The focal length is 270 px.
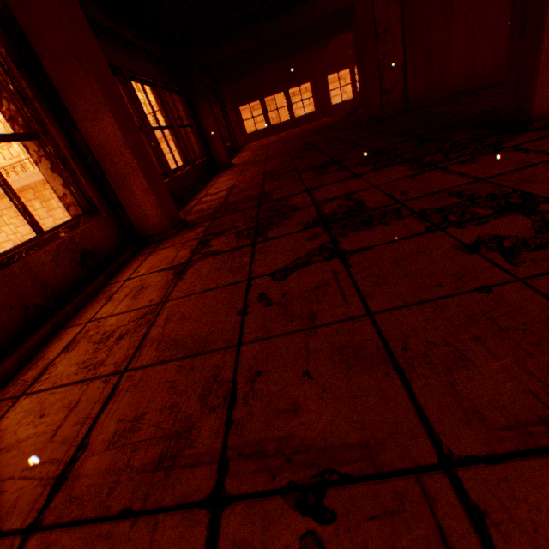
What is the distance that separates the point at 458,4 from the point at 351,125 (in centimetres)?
306

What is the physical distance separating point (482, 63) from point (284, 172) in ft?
19.7

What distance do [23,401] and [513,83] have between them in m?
4.42

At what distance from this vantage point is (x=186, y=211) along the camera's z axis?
409 cm

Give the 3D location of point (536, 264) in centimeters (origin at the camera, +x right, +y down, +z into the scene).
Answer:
(102, -4, 107)

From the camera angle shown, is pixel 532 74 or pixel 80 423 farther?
pixel 532 74

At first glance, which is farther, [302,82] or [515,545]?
[302,82]

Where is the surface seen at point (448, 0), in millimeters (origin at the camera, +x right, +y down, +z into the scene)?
(3696, -5831, 5840)

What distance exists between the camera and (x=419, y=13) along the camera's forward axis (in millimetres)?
5938

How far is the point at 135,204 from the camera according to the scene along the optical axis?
290 cm

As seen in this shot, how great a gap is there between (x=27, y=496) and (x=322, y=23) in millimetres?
10552

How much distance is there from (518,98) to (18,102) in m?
4.42

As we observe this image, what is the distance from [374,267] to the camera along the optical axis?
138 cm

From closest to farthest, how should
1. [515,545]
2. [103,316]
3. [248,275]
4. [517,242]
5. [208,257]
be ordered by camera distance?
[515,545], [517,242], [248,275], [103,316], [208,257]

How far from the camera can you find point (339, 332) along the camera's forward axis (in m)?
1.07

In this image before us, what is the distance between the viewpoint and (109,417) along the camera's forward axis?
1.04 m

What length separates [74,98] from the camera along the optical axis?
2.44m

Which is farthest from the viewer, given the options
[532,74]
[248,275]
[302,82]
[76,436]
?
[302,82]

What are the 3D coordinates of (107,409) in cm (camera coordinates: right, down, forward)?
(-65, 53, 108)

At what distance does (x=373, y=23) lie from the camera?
6.02 meters

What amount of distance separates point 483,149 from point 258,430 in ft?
9.88

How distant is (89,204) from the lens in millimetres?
2666

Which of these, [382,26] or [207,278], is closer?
[207,278]
